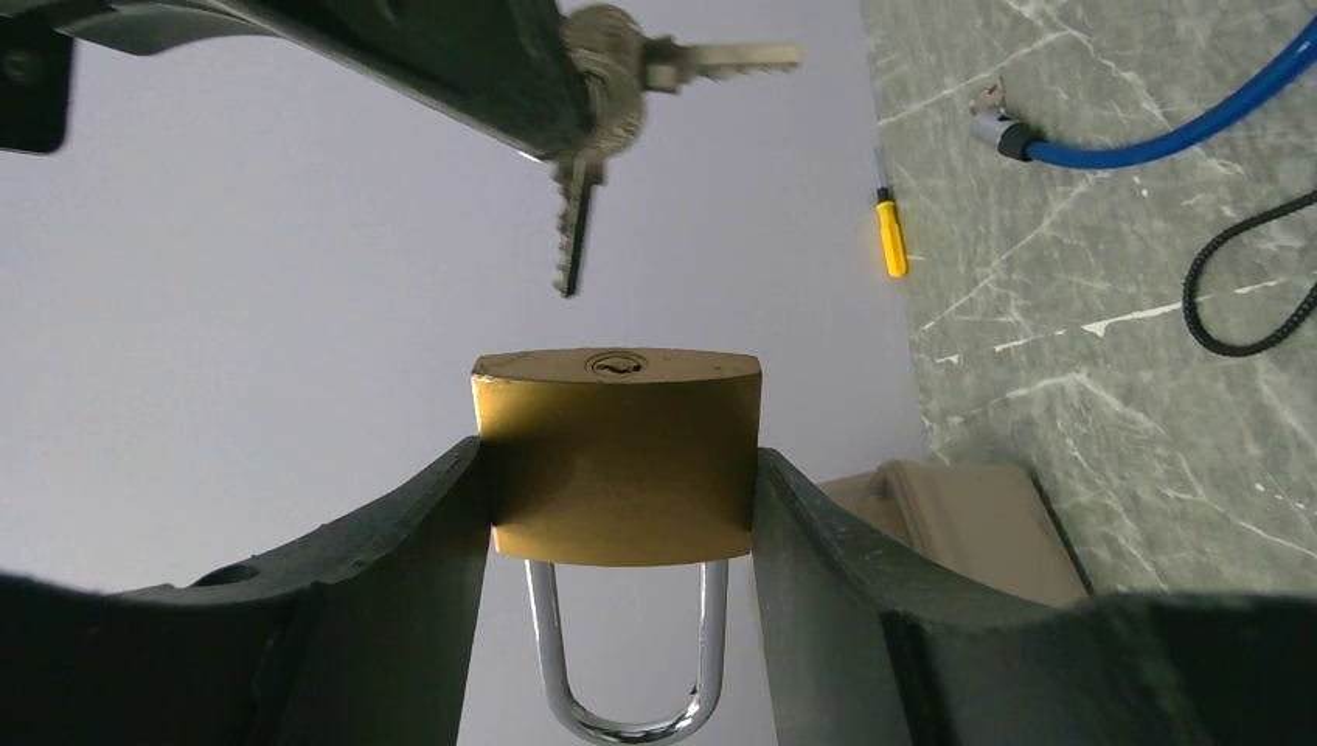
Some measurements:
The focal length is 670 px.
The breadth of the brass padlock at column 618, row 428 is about 5 centimeters.
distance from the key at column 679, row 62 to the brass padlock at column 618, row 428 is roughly 7 centimeters
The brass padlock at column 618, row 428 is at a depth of 12 centimeters.
